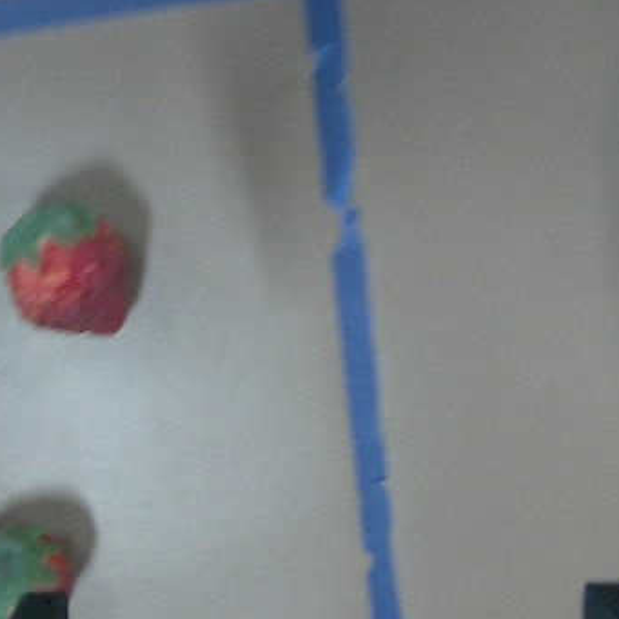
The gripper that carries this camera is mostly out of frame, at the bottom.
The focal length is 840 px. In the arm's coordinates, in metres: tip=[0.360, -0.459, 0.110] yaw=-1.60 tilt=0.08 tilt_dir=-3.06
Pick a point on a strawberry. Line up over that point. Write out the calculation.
Strawberry: pixel (62, 256)
Spot straight below the gripper: (297, 439)
Gap right in the picture: about -0.059 m
Gap up in the picture: about 0.061 m
Picture right, in the arm's axes = (cos(yaw), sin(yaw)) = (cos(-1.60), sin(-1.60)) = (-0.029, -1.000)
Picture up, in the arm's axes = (-sin(yaw), cos(yaw)) = (1.000, -0.029)
Move = gap right * picture right + gap up * picture up = -0.059 * (-0.029, -1.000) + 0.061 * (1.000, -0.029) = (0.063, 0.057) m
Target = tip + move = (0.360, -0.459) + (0.063, 0.057) = (0.423, -0.402) m
Distance to move = sqrt(0.063^2 + 0.057^2) = 0.085 m
Lined up before moving (within 0.02 m)? 0.085 >= 0.02, so no
